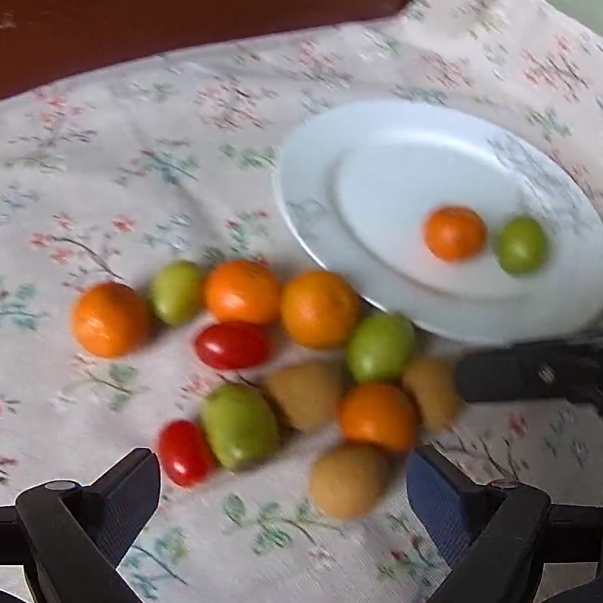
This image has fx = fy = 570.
Query: For the log: distance between the green fruit at <240, 426> and the white plate at <362, 173>? Give it in m.
Result: 0.18
Query: Pick the farther one: the white plate or the green fruit at <240, 426>.
Result: white plate
